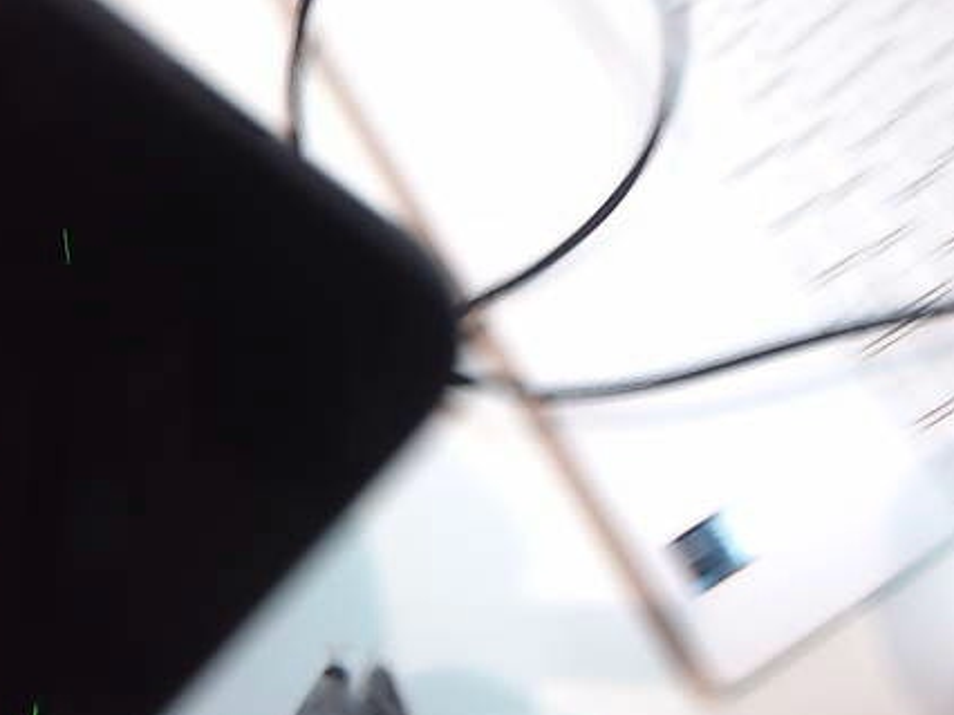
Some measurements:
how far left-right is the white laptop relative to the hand Right by 0.142 m.
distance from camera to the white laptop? About 0.307 m.
